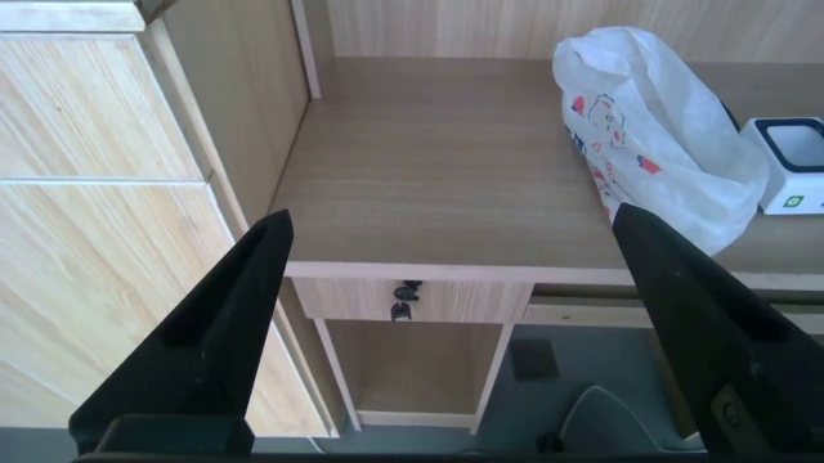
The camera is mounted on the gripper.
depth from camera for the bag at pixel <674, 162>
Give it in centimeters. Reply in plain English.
From the viewpoint of this photo, the bag at pixel <674, 162> is 40.4 cm away.
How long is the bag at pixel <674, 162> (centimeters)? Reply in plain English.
The actual length of the bag at pixel <674, 162> is close to 30.1 cm.
